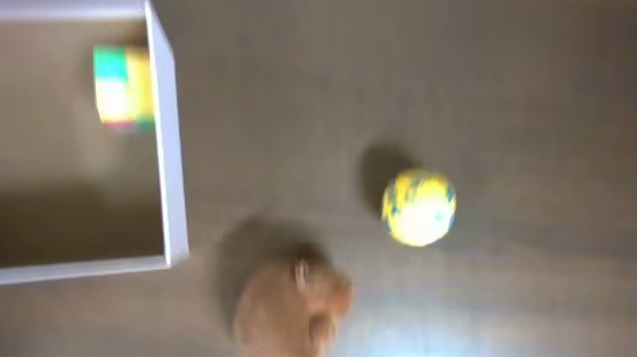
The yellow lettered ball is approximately 63 mm in width.
